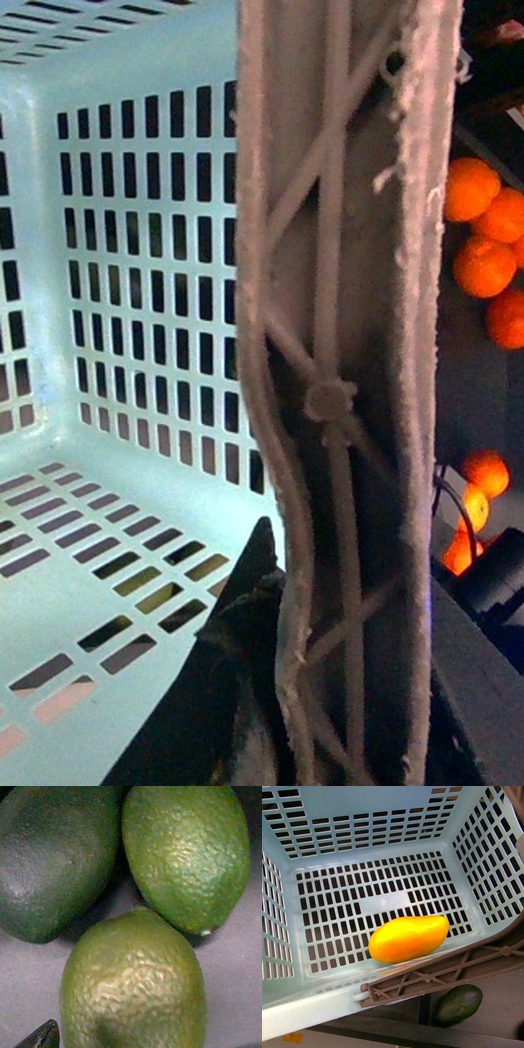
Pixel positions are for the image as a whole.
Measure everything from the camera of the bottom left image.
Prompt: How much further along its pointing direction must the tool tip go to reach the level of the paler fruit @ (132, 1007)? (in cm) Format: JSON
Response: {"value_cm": 2.3}

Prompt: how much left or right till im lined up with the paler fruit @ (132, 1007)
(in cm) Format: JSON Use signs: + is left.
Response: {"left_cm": 2.0}

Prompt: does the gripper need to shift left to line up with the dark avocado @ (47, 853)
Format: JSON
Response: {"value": true}

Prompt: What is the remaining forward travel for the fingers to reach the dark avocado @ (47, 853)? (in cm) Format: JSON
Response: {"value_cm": 6.1}

